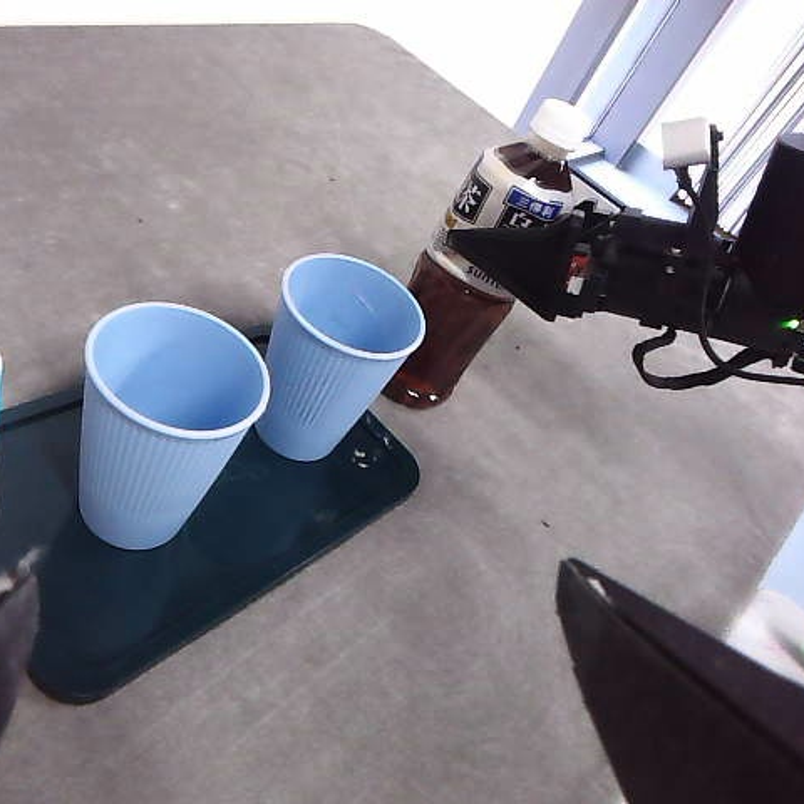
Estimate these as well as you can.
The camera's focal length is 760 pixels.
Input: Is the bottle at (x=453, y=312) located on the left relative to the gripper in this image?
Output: no
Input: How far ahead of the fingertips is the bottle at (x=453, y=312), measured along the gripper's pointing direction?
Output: The bottle at (x=453, y=312): 380 mm.
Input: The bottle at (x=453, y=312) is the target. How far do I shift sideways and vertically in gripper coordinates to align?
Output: You'd move 99 mm right and 47 mm down.
